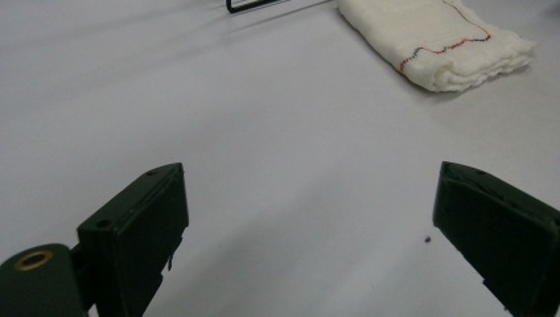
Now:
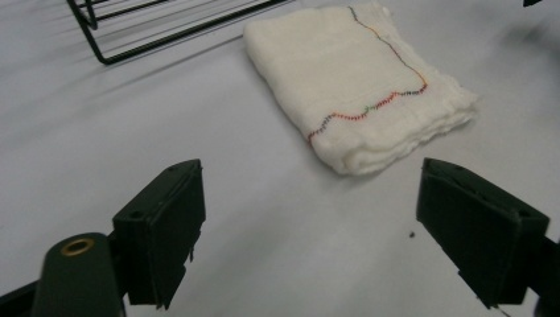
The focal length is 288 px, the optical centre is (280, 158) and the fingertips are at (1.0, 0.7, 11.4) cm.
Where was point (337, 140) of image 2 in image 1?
[428, 63]
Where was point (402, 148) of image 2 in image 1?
[475, 78]
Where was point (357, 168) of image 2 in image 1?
[445, 83]
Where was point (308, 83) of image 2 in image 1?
[395, 28]
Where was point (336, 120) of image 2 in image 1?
[423, 51]
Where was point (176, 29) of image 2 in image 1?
out of view
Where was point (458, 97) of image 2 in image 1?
[519, 44]
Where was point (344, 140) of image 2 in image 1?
[433, 62]
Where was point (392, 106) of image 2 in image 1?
[465, 48]
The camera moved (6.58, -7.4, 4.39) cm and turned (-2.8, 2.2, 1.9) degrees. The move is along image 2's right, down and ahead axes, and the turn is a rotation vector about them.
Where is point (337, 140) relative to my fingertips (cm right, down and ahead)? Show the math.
In image 1: (428, 63)
Lens distortion: small
Without the rotation = (428, 63) rotated by (2.8, -2.2, -1.9) degrees = (413, 44)
Disparity in y = 44 − 140 = -96 px
Pixels from centre = 44 − 158 = -114 px
Depth = (focal length × move down − pixels from centre × move ahead) / disparity = (288 × (-7.4) − (-114) × 4.39) / (-96) = (-2131.2 − (-500.46)) / (-96) = -1630.74 / (-96) = 17.0 cm
Right of the camera = (x − centre x) × depth / focal length = (337 − 280) × 17.0 / 288 = 3.4 cm
Down from the camera = (y − centre y) × depth / focal length = (140 − 158) × 17.0 / 288 = -1.1 cm
Offset = (right, down, depth) − fingertips = (3.4, -1.1, 17.0) − (1.0, 0.7, 11.4) = (2.4, -1.8, 5.6) cm
Between the fingers? no
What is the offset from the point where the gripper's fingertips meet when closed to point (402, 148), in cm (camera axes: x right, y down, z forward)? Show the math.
In image 1: (475, 78)
Lens distortion: small
Without the rotation = (475, 78) rotated by (2.8, -2.2, -1.9) degrees = (459, 59)
Disparity in y = 59 − 148 = -89 px
Pixels from centre = 59 − 158 = -99 px
Depth = (focal length × move down − pixels from centre × move ahead) / disparity = (288 × (-7.4) − (-99) × 4.39) / (-89) = (-2131.2 − (-434.61)) / (-89) = -1696.59 / (-89) = 19.1 cm
Right of the camera = (x − centre x) × depth / focal length = (402 − 280) × 19.1 / 288 = 8.1 cm
Down from the camera = (y − centre y) × depth / focal length = (148 − 158) × 19.1 / 288 = -0.7 cm
Offset = (right, down, depth) − fingertips = (8.1, -0.7, 19.1) − (1.0, 0.7, 11.4) = (7.1, -1.4, 7.7) cm
Between the fingers? no
